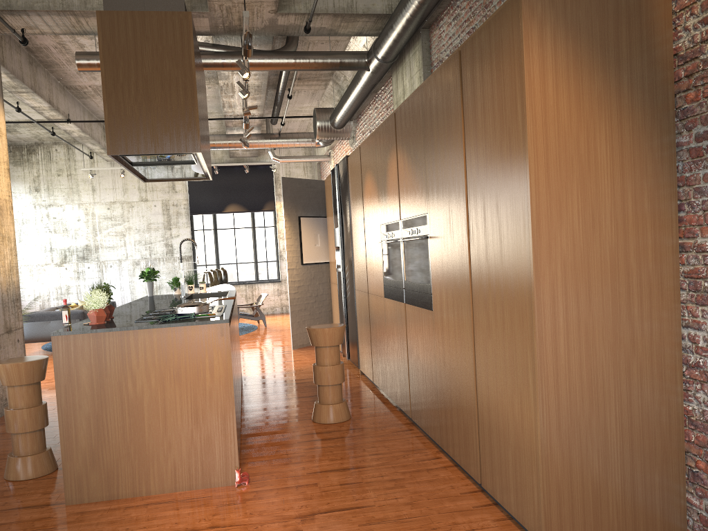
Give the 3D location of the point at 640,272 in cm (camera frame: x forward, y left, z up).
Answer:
(332, -155, 7)

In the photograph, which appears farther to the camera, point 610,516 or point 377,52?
point 377,52

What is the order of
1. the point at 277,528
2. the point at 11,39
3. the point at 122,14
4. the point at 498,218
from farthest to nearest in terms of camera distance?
the point at 11,39, the point at 122,14, the point at 277,528, the point at 498,218

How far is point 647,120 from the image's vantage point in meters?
3.29

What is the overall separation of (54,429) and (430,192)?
4747 millimetres

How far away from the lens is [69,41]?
31.7 feet

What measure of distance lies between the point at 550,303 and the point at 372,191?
399 centimetres

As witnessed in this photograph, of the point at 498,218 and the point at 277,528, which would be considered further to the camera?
the point at 277,528

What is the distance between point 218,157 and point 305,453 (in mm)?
14081

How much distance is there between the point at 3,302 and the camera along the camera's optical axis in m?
7.56

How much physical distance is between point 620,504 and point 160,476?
123 inches

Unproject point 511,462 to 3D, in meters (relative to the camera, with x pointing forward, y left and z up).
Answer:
(3.65, -0.94, -1.05)

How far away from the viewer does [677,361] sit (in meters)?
3.38

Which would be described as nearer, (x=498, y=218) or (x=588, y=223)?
(x=588, y=223)

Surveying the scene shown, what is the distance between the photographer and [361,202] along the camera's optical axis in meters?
7.60

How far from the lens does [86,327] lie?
459 centimetres

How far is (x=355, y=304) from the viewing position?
8.48m

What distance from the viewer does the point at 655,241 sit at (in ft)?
10.9

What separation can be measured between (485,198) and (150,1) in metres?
2.85

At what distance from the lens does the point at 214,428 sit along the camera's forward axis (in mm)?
4590

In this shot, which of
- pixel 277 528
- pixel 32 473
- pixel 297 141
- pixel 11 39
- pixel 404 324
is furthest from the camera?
pixel 297 141

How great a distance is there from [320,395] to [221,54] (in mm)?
4809

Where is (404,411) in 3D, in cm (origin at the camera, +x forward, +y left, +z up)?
(614, -51, -126)
